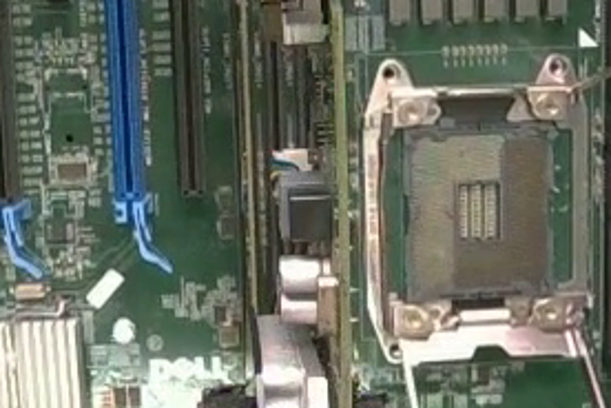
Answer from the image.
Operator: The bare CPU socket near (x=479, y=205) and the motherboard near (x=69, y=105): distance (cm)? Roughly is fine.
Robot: 14 cm
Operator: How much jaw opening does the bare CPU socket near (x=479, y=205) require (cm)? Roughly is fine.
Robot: 8 cm
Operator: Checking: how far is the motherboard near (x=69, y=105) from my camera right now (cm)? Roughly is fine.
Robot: 29 cm
